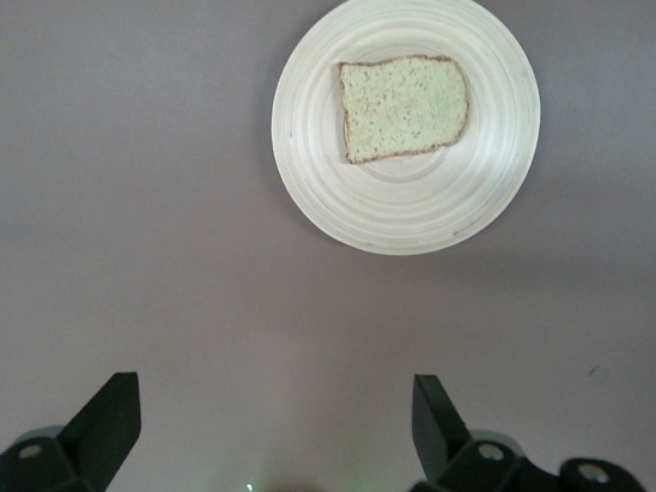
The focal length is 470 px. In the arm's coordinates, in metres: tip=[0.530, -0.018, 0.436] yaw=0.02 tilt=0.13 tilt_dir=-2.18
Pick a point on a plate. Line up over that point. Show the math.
Plate: pixel (406, 204)
Spot straight below the gripper: (322, 212)
Error right in the image ≈ 0.102 m
Error up in the image ≈ 0.009 m
Image right, in the arm's axes = (cos(yaw), sin(yaw)) = (cos(0.02), sin(0.02)) = (1.000, 0.020)
Image up, in the arm's axes = (-sin(yaw), cos(yaw)) = (-0.020, 1.000)
Move = error right * image right + error up * image up = 0.102 * (1.000, 0.020) + 0.009 * (-0.020, 1.000) = (0.102, 0.011) m
Target = tip + move = (0.530, -0.018) + (0.102, 0.011) = (0.632, -0.007) m
Distance to move = sqrt(0.102^2 + 0.011^2) = 0.103 m
Already lined up (within 0.02 m)? 0.103 >= 0.02, so no
